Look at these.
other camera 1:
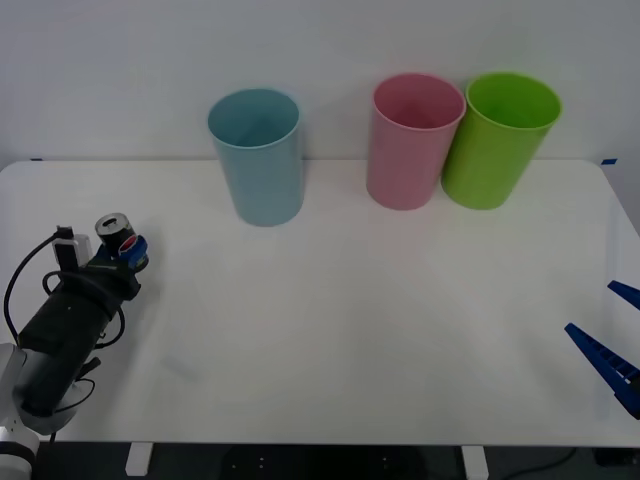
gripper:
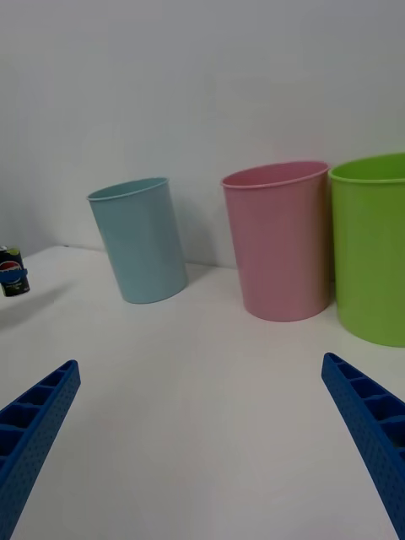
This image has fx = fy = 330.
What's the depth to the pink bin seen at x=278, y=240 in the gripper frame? 0.447 m
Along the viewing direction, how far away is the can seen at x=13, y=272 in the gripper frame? 0.696 m
